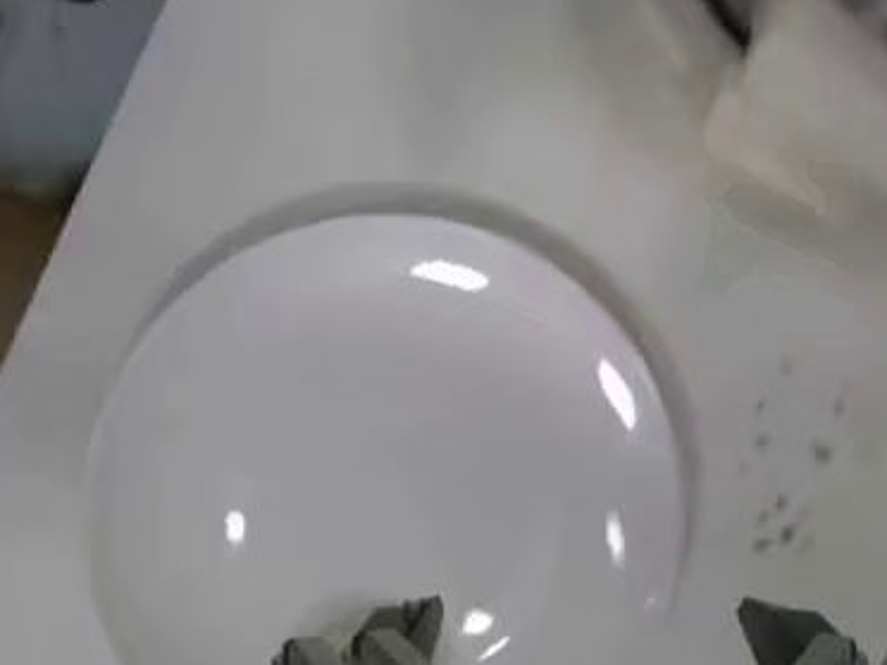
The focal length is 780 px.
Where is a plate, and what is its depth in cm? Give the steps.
Position in the image: (387, 434)
Endpoints: (92, 555), (659, 395)
Size in the image = sqrt((659 - 92)^2 + (555 - 395)^2) = 589 px
Physical size: about 31.3 cm
Depth = focal length * physical size / size in the image = 780 * 31.3 / 589 = 41.4 cm
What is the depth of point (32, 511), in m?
0.404
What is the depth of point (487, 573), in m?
0.450
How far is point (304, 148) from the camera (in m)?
0.428
